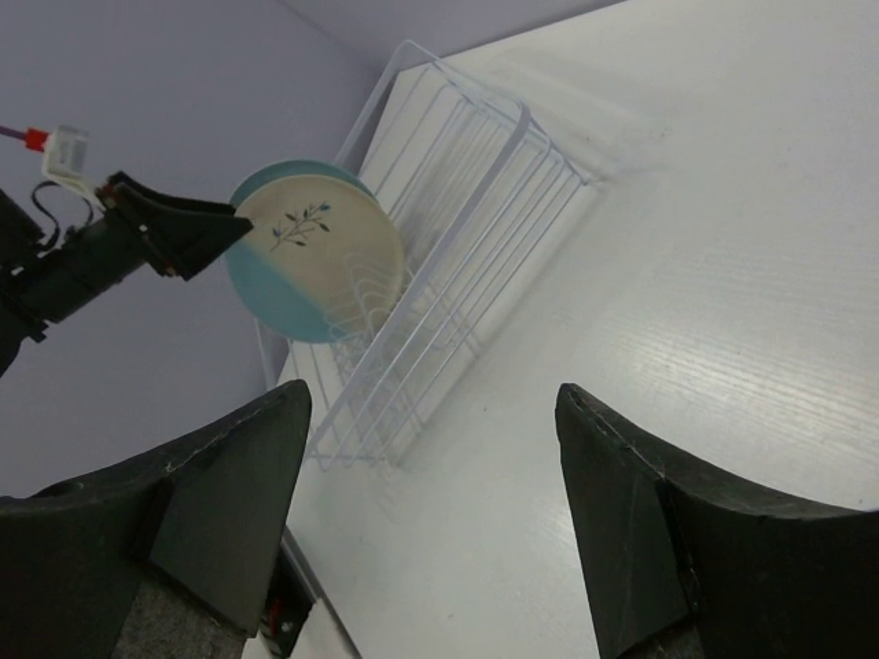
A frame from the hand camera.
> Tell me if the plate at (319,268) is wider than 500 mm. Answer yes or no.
No.
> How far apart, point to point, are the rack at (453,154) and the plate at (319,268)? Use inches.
8.7 in.
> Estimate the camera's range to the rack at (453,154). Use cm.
68.0 cm.
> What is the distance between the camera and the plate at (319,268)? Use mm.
650 mm.
